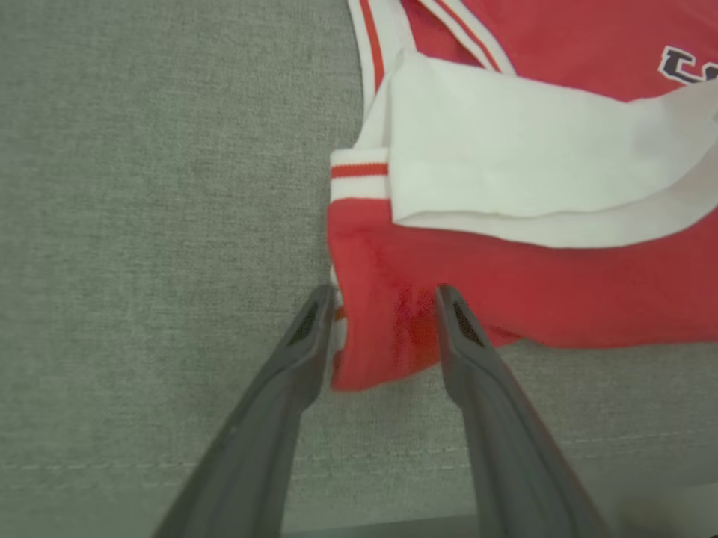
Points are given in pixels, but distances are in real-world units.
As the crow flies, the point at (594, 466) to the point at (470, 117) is 131 mm.
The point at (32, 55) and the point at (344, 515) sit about 176 mm from each other.
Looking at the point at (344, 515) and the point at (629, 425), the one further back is the point at (629, 425).
